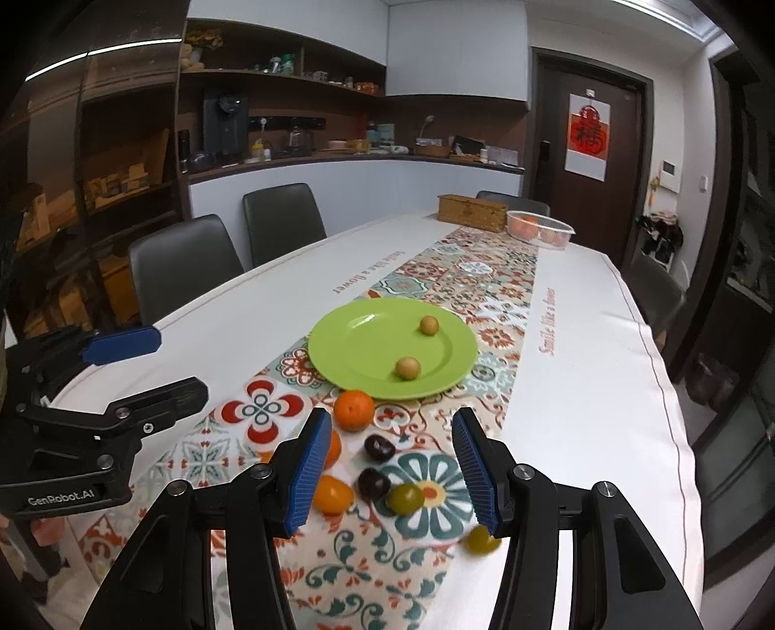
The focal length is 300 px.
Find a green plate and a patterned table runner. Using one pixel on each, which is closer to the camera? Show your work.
Green plate: at (356, 344), depth: about 39.8 cm
Patterned table runner: at (367, 567), depth: about 17.2 cm
Compare the depths: 17.2 < 39.8
Closer to the camera: patterned table runner
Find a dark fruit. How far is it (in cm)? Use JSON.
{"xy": [372, 484], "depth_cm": 21.6}
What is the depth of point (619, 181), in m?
1.559
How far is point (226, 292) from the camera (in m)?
0.538
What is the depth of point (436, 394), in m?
0.331
